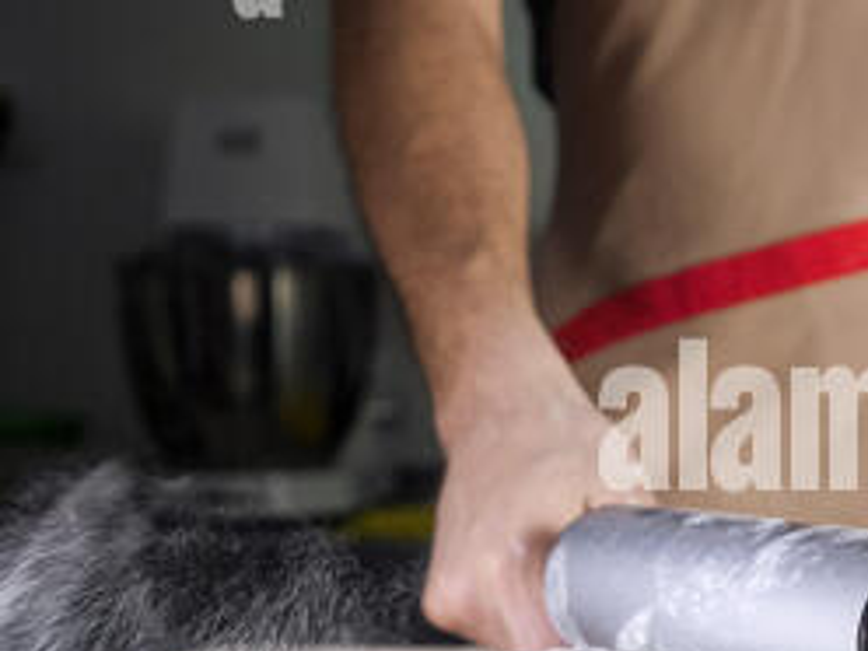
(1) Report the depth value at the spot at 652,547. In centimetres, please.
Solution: 121.9 cm.
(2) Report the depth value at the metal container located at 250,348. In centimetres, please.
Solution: 234.2 cm.
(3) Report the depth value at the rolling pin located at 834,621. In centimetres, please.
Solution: 108.6 cm.
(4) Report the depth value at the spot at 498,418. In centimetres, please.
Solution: 139.7 cm.
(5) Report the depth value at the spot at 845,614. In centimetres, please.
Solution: 108.4 cm.
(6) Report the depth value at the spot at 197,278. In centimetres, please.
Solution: 234.4 cm.
